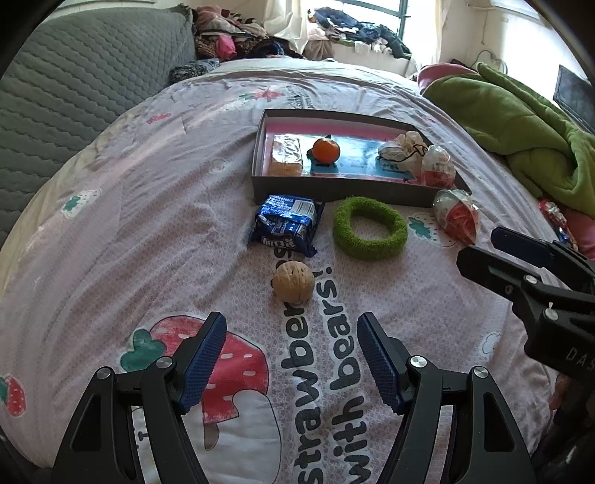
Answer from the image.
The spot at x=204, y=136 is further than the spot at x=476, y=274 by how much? 245 mm.
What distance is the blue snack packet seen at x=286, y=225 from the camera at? 198 mm.
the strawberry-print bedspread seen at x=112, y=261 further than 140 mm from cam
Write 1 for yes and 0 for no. 1
